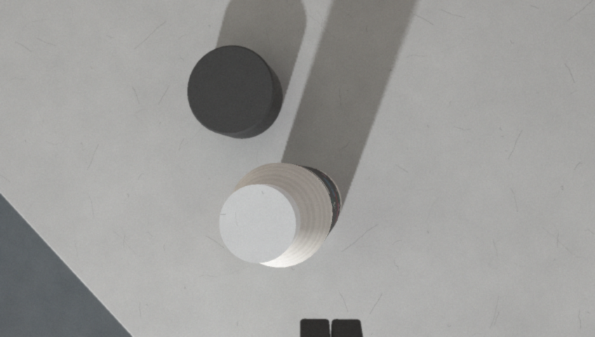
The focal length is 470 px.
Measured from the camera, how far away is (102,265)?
34.2cm

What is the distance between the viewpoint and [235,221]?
0.18 m

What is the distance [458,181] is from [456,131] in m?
0.03

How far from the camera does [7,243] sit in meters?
0.89

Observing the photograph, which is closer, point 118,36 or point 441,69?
point 441,69

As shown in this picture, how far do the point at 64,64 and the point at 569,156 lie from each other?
0.35 metres

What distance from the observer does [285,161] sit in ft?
1.06

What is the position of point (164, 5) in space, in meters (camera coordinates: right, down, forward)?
(-0.095, -0.116, 0.338)

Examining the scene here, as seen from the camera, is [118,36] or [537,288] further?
[118,36]

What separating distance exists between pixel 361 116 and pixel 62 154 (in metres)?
0.22

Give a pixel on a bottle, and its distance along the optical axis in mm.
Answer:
[277, 216], 180 mm

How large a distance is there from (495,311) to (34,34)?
0.38 meters

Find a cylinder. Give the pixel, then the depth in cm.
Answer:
(234,92), 29.8 cm

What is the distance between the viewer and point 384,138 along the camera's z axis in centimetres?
31.4

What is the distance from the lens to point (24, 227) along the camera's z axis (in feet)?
3.17

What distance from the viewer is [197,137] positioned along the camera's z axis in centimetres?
33.3

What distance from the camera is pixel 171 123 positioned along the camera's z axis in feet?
1.10

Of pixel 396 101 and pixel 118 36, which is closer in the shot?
pixel 396 101

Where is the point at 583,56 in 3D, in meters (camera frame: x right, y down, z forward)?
(0.179, -0.070, 0.297)
